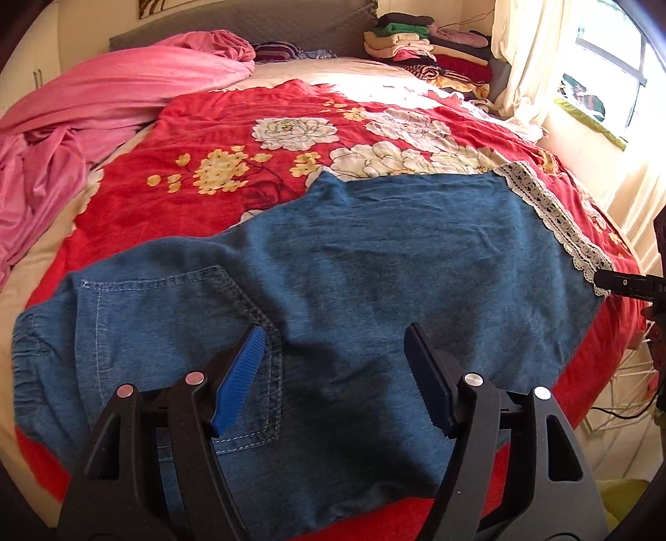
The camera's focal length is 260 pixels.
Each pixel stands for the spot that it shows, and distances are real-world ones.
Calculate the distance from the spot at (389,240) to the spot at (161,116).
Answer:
573 mm
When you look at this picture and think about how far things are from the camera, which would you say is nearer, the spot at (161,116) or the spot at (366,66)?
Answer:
the spot at (161,116)
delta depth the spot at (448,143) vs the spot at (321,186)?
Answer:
144 mm
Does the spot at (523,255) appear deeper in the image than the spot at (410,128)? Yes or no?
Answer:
no
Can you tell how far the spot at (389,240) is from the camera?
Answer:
166 mm
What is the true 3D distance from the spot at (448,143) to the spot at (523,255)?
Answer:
248 mm
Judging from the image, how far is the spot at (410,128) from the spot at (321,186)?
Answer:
252 mm
